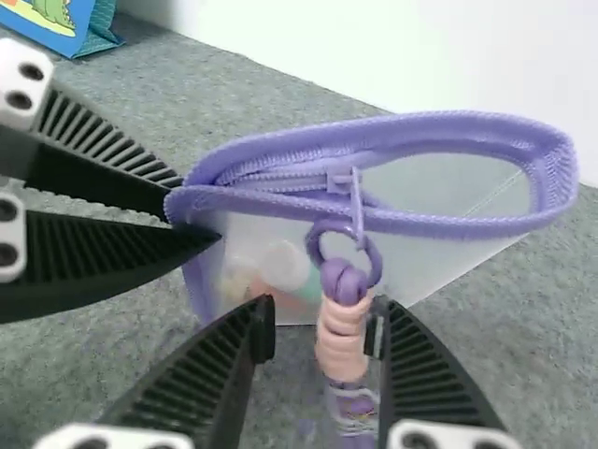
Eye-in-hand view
Q: Checking: how far is the spot at column 253, row 19 from my camera right now? Answer in centimeters. Roughly is fine.
A: 53
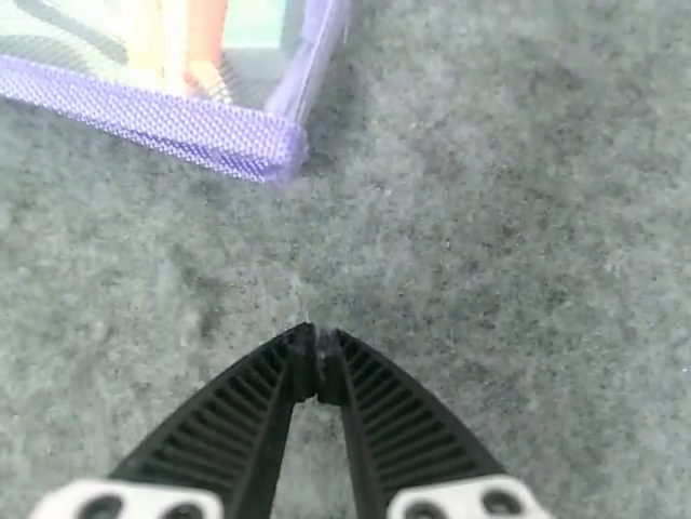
Q: Checking: how far is the spot at column 356, row 174 from my camera right now? Answer in centimeters. Roughly is fine.
A: 14
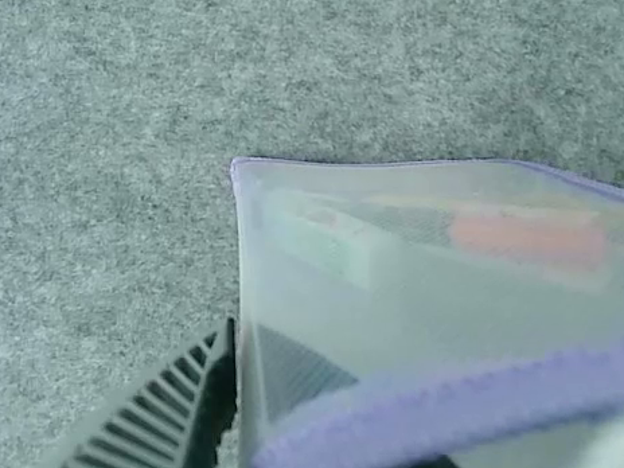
Q: Checking: how far is the spot at column 281, row 180 from my camera right now? Answer in centimeters. Roughly is fine.
A: 24
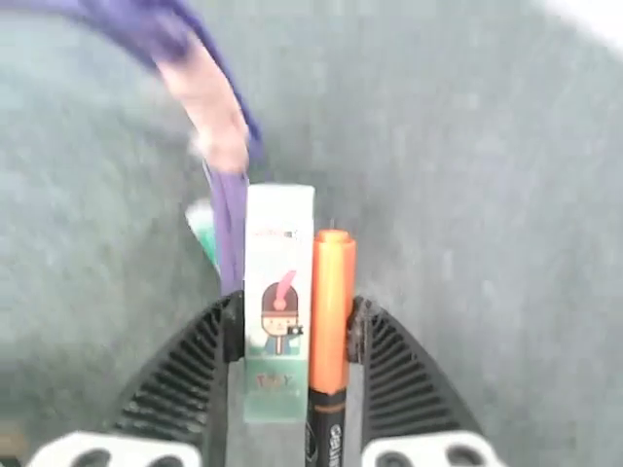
Q: Checking: how far is the spot at column 135, row 98 from my camera right now? Answer in centimeters. Roughly is fine.
A: 33
